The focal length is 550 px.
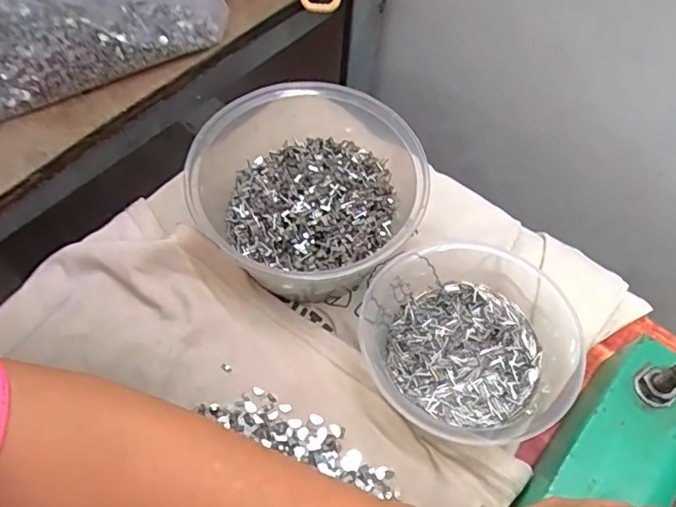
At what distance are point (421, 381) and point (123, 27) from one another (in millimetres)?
350

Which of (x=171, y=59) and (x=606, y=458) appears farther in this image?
(x=171, y=59)

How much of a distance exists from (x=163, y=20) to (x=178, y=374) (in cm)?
29.2

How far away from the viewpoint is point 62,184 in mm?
419

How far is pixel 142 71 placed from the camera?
0.432 meters

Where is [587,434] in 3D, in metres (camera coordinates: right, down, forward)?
(0.128, 0.093, 0.283)

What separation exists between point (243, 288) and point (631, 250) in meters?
0.419

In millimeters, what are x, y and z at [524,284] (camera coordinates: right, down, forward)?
(121, 20, 358)

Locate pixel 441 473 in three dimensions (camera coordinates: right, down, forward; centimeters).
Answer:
(5.8, 12.3, 30.8)

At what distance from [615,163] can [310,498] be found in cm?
46.1

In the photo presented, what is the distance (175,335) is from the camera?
1.141 ft

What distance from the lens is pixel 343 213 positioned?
1.163 feet

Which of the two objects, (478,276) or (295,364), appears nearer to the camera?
(295,364)

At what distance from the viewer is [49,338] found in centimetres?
35.1

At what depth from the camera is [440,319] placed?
346 millimetres

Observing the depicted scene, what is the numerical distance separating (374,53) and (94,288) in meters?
0.405

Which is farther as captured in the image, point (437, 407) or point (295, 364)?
point (295, 364)

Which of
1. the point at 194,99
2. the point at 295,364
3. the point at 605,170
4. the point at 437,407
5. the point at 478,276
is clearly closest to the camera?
the point at 437,407

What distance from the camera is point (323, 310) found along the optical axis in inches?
14.77

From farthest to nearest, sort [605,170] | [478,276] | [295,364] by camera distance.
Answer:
[605,170], [478,276], [295,364]

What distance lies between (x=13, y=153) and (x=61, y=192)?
4.9 centimetres

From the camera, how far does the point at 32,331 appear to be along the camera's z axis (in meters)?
0.356

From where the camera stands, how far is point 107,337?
0.349 m
